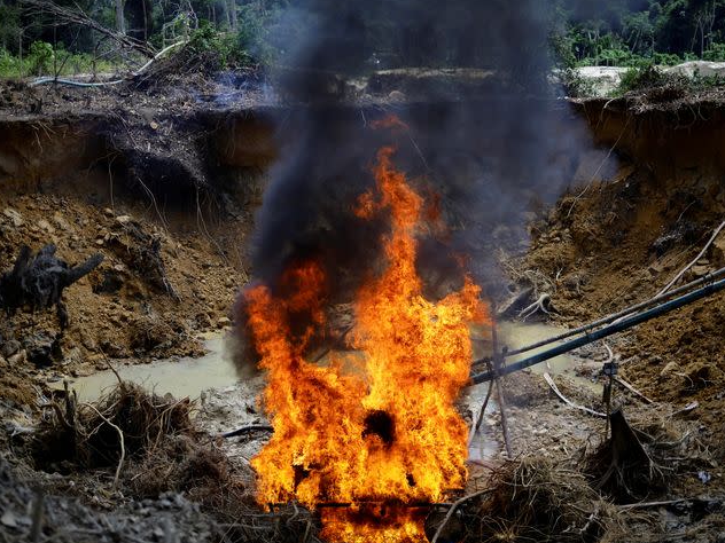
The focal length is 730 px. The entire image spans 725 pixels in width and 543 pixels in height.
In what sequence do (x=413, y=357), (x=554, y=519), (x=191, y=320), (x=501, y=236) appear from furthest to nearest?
(x=501, y=236) → (x=191, y=320) → (x=413, y=357) → (x=554, y=519)

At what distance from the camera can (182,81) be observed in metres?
18.2

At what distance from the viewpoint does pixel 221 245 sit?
1605 cm

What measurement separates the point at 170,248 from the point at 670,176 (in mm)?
10543

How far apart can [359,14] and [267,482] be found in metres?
9.06

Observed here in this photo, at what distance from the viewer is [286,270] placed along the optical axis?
40.5ft

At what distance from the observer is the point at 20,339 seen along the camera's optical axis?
11823mm

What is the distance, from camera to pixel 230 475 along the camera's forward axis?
777 cm

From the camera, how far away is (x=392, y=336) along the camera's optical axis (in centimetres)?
959

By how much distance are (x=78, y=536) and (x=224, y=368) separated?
781 cm

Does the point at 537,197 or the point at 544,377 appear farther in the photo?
the point at 537,197

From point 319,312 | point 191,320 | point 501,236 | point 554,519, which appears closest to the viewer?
point 554,519

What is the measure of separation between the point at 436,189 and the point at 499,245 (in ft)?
6.60

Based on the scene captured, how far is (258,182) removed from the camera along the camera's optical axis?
1674 cm

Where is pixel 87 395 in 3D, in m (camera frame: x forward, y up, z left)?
(11.27, -1.89, 4.18)

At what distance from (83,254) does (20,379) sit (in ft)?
11.6

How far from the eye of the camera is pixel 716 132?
1454cm

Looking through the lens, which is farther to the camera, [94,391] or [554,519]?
[94,391]

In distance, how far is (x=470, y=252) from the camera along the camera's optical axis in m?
16.3

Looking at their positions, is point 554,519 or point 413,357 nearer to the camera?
point 554,519

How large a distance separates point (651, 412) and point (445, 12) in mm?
8119

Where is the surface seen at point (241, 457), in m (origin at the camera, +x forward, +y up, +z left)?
(8.94, -2.26, 1.46)

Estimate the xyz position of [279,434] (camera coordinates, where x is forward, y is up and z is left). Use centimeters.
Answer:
(854, -189, 96)
